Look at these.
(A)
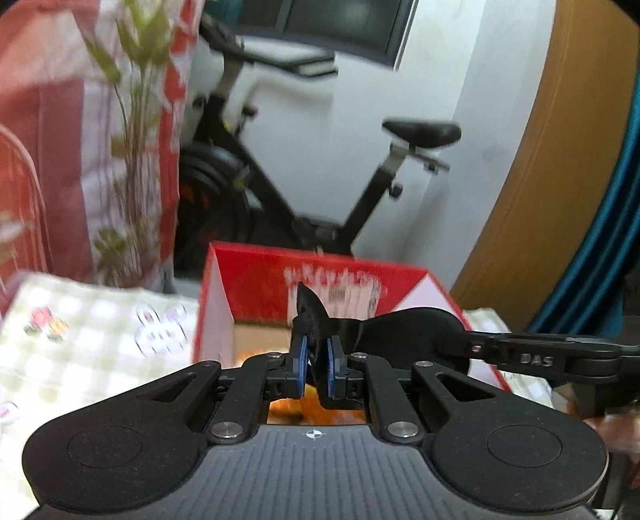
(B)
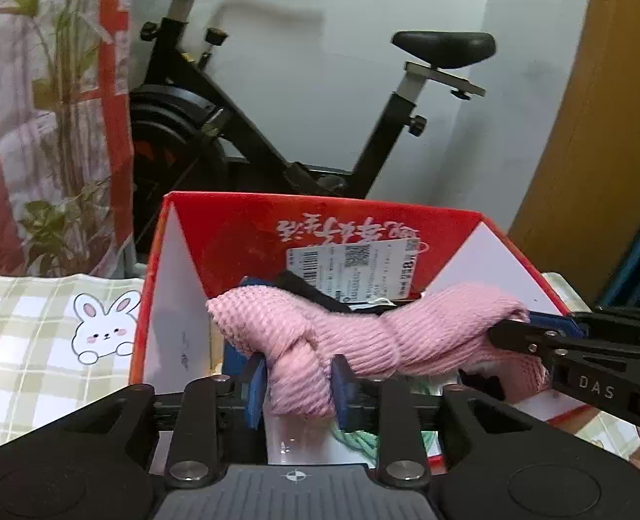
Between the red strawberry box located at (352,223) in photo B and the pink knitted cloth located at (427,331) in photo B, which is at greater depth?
Probably the red strawberry box.
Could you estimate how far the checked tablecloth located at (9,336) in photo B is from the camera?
It's roughly 25.6cm from the lens.
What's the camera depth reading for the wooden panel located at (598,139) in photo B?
49.6cm or so.
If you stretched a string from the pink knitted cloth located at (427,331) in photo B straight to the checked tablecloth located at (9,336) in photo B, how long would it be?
About 36.9cm apart.
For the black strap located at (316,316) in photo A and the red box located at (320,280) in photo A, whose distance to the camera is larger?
My answer is the red box.
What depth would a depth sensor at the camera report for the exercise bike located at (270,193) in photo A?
The exercise bike located at (270,193) in photo A sits about 95.6cm away.
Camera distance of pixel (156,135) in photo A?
62.9cm, roughly.
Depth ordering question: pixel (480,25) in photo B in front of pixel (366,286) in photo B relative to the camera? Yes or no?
no
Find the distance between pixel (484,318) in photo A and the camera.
58.1cm from the camera.
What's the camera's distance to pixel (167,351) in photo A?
Its depth is about 33.9cm.
